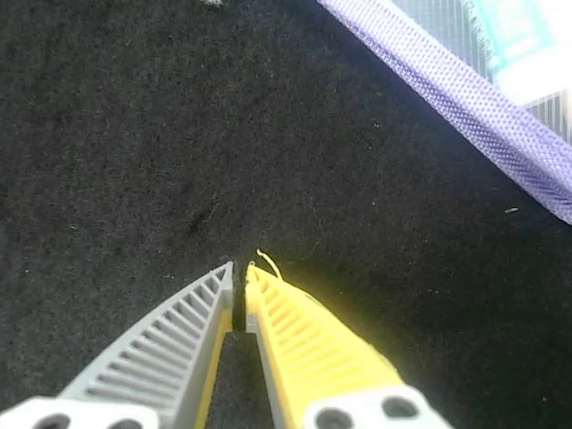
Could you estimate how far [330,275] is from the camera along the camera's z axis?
13.7 centimetres

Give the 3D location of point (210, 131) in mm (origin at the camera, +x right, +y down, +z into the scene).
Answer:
(-26, -28, 144)

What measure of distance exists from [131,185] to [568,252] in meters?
0.144

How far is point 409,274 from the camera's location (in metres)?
0.137

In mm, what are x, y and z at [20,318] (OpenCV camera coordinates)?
(-88, 34, 140)

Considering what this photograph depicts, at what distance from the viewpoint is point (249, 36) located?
0.147m

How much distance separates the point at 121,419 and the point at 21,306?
0.094 metres

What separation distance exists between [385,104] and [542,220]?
6.2 centimetres

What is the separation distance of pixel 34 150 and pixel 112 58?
4.2 centimetres

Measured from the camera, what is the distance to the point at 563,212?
13.1 centimetres

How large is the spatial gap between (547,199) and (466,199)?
0.023m

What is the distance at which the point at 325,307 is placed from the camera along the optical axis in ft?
0.447

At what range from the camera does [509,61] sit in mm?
139

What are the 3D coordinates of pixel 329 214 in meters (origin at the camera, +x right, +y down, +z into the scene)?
(0.014, 0.000, 0.139)

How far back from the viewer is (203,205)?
141 millimetres

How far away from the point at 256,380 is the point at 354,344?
0.153ft

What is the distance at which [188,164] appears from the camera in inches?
5.63

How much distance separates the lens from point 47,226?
0.143 metres
